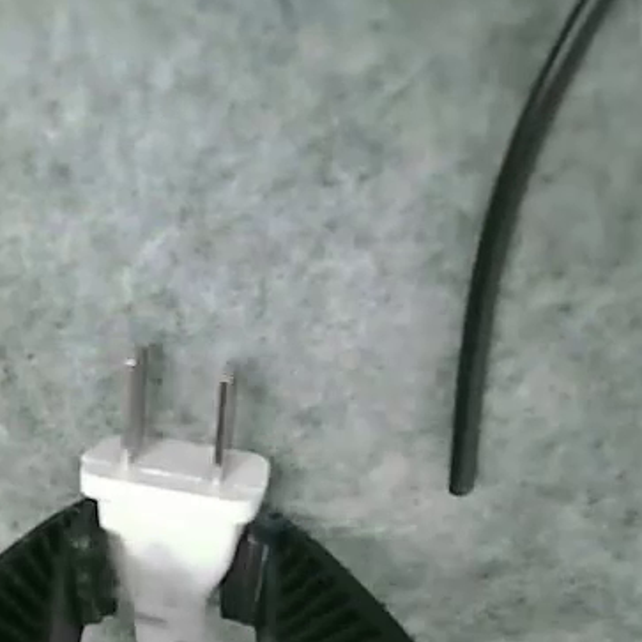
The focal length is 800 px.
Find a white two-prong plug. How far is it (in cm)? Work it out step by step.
Location: (177, 501)
Edge pixels: (82, 491), (236, 546)
Span in the image = √((236 − 82)² + (546 − 491)²) = 164 px
Physical span ≈ 2.4 cm
Distance = focal length × physical span ÷ span in the image = 800 × 2.4 ÷ 164 = 11.7 cm
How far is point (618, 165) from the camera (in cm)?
10.0
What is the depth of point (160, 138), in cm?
10.2
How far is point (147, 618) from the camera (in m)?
0.128
